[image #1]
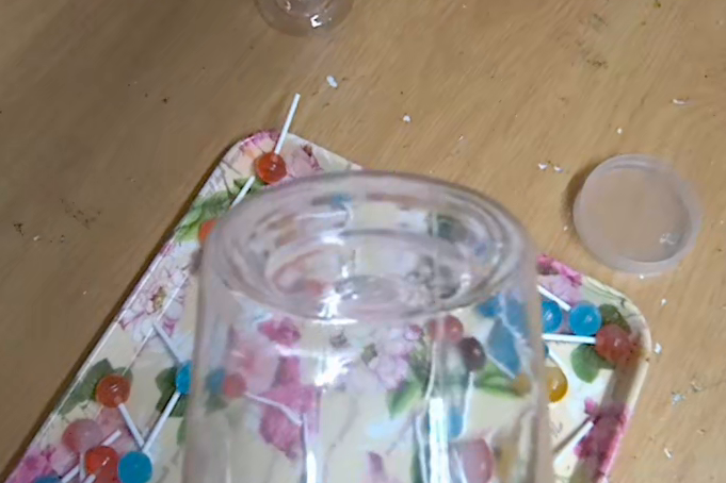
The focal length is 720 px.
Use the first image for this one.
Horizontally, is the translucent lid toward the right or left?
Right.
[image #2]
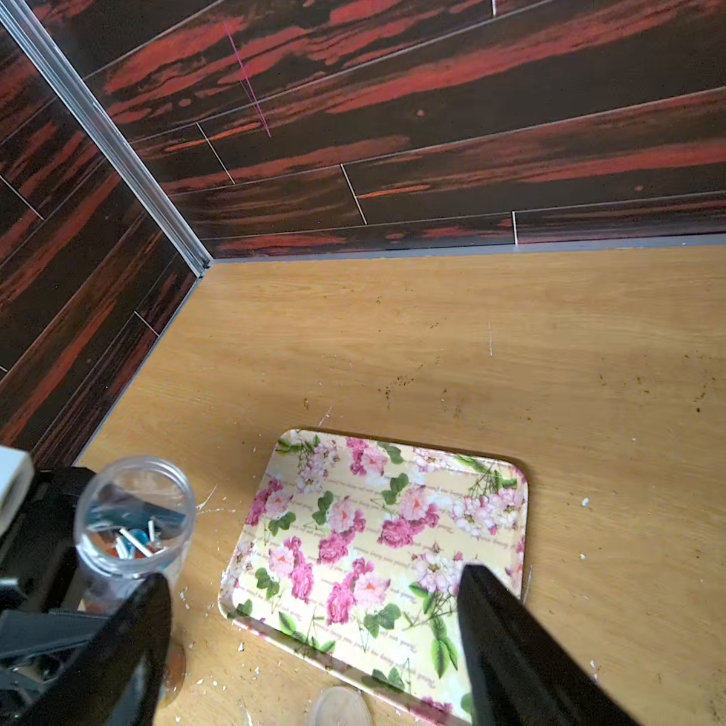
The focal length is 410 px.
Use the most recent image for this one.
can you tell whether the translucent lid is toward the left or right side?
Left.
